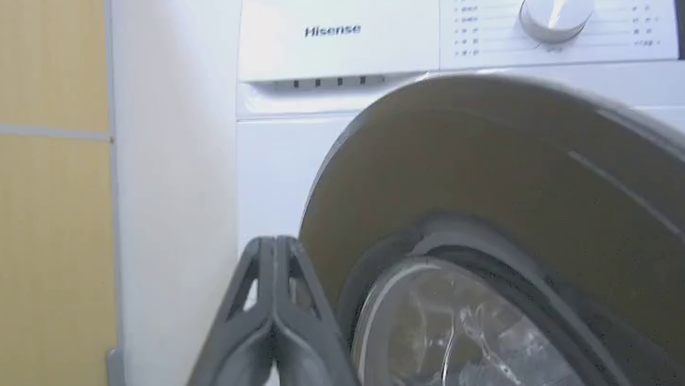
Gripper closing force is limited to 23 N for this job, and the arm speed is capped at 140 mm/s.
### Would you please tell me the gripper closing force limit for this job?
23 N

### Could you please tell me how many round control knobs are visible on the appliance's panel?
There is one round control knob visible.

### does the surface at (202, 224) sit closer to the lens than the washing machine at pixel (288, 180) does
No

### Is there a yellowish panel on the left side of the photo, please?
Yes, there is.

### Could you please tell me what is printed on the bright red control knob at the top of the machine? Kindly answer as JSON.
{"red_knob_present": false, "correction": "The control knob at the top is white or silver, not red."}

